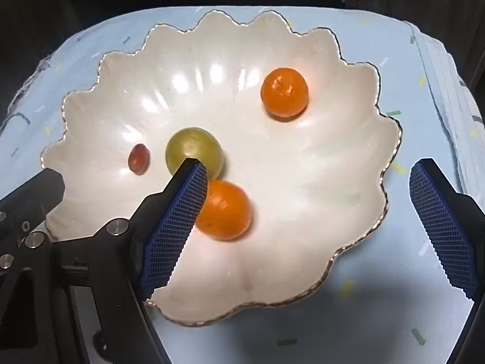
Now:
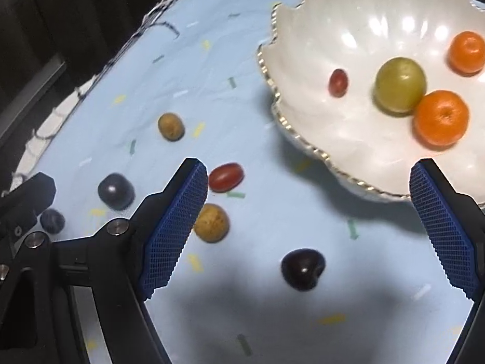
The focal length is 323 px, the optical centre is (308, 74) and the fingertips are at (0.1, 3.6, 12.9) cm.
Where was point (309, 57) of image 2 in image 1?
[107, 138]
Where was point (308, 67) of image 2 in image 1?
[106, 148]
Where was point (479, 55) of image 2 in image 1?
[294, 95]
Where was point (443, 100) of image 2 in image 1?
[215, 195]
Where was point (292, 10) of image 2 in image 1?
[86, 93]
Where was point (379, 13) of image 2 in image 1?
[184, 67]
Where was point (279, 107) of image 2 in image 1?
[55, 213]
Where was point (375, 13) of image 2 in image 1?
[179, 69]
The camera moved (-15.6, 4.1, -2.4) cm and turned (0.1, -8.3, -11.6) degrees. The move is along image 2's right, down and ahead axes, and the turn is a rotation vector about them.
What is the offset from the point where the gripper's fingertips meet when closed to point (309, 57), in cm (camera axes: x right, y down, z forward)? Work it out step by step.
Match in image 1: (107, 138)
Lens distortion: too large to triangulate
Depth by eye: about 30.5 cm
Right of the camera = (x - centre x) * depth / focal length = (309 - 308) * 30.5 / 323 = 0.1 cm
Down from the camera = (y - centre y) * depth / focal length = (57 - 74) * 30.5 / 323 = -1.6 cm
From the fingertips = (right, down, depth) - fingertips = (0.1, -1.6, 30.5) - (0.1, 3.6, 12.9) = (0.0, -5.2, 17.6) cm
Is that point where the fingertips would close? no
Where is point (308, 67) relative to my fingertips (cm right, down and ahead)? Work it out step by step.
Match in image 1: (106, 148)
Lens distortion: too large to triangulate
Depth by eye: about 29.9 cm
Right of the camera = (x - centre x) * depth / focal length = (308 - 308) * 29.9 / 323 = 0.0 cm
Down from the camera = (y - centre y) * depth / focal length = (67 - 74) * 29.9 / 323 = -0.6 cm
From the fingertips = (right, down, depth) - fingertips = (0.0, -0.6, 29.9) - (0.1, 3.6, 12.9) = (-0.1, -4.2, 17.0) cm
Is that point where the fingertips would close? no
